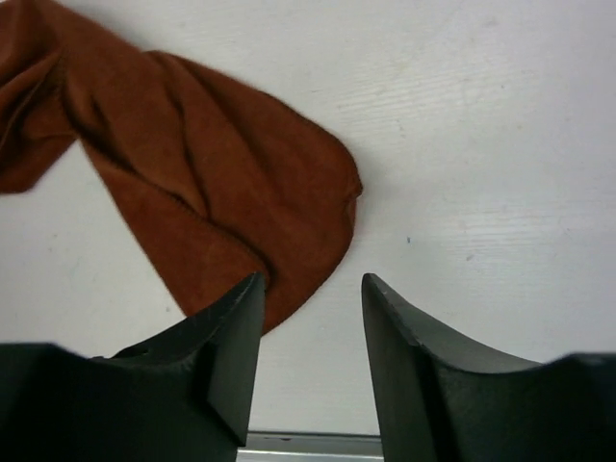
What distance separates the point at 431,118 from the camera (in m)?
0.25

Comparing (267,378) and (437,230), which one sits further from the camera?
(267,378)

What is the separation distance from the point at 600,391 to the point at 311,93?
25.7 centimetres

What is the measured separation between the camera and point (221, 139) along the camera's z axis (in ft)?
0.85

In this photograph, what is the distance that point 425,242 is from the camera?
267 millimetres

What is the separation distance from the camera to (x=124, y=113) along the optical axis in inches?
9.62

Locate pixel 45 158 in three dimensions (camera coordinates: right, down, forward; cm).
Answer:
(-22.5, -6.5, 31.1)

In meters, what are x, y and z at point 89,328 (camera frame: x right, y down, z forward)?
(-0.211, 0.086, 0.350)

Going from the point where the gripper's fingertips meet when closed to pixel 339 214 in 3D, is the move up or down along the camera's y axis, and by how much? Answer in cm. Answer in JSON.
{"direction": "up", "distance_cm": 3.4}

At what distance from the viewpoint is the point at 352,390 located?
30.6 centimetres

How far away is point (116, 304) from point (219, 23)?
249 millimetres

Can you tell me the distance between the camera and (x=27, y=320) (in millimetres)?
364

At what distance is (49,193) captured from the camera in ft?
1.07

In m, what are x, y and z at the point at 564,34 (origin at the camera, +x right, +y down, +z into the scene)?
(0.148, -0.121, 0.223)

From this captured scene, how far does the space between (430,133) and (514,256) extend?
10.2cm

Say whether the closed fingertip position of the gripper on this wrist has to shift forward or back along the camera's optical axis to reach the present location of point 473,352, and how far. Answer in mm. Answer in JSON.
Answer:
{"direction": "back", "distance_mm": 74}

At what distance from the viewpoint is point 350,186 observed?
26.3 cm

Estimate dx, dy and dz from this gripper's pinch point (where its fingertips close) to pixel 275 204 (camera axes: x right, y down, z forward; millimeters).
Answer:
(-27, -41, 122)

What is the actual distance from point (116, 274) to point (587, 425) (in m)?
0.36

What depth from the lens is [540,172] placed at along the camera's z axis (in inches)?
9.53

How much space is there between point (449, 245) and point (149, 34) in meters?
0.27

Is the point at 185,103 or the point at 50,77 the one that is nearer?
the point at 185,103

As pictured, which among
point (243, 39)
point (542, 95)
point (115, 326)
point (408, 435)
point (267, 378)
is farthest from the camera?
point (115, 326)

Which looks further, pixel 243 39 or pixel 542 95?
pixel 243 39

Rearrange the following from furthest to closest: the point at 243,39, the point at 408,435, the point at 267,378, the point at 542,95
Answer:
1. the point at 267,378
2. the point at 243,39
3. the point at 542,95
4. the point at 408,435

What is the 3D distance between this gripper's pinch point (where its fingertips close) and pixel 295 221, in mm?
131

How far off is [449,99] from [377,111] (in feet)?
0.15
